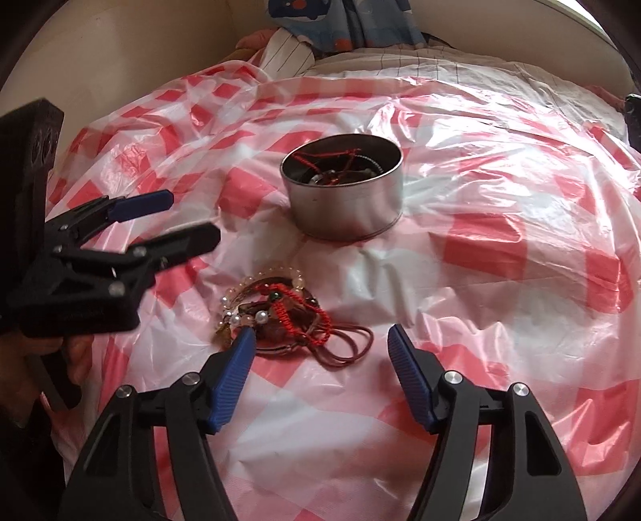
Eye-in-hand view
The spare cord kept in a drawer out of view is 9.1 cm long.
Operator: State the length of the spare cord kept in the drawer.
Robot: 9.1 cm
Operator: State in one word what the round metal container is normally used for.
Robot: Storage
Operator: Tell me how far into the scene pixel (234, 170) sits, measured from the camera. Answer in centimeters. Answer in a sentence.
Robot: From the viewpoint of this photo, pixel (234, 170) is 23.1 cm away.
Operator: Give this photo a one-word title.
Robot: Bracelets
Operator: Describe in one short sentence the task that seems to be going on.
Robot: Bracelets are being sorted or moved between the pile on the checked plastic cover and the round metal container.
